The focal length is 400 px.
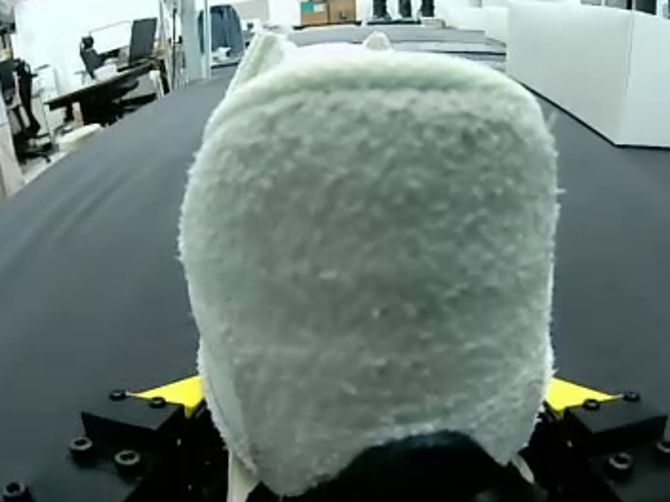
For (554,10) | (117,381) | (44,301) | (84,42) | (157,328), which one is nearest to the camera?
(117,381)

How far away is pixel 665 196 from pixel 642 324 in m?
0.167

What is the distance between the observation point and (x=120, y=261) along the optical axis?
22.4 centimetres

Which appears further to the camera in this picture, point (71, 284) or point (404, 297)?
point (71, 284)

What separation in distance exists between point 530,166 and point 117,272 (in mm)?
228

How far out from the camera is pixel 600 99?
0.332 m

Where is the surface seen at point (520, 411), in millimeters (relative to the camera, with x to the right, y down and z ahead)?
(33, 30, 63)

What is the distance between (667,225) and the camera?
20.0 cm

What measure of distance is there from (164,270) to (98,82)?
1.731 meters

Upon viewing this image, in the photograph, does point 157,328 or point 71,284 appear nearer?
point 157,328

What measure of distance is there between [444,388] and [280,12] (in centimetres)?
460.0

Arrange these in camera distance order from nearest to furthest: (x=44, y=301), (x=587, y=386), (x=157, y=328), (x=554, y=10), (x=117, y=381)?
(x=587, y=386), (x=117, y=381), (x=157, y=328), (x=44, y=301), (x=554, y=10)

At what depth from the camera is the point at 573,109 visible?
39.3cm

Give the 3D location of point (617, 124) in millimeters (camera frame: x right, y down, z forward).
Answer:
(277, -124, 308)

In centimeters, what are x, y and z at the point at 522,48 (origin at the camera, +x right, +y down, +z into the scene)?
(28.6, -31.5, 51.3)

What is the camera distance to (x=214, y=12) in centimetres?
301.7

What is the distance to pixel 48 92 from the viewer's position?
4073 millimetres

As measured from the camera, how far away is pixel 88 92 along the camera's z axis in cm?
143.1

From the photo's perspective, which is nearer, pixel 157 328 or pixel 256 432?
pixel 256 432

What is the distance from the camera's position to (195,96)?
0.667 m

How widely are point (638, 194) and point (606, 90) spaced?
0.155 metres

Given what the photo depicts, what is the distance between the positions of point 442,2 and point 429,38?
265.5 centimetres

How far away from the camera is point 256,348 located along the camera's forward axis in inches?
2.40
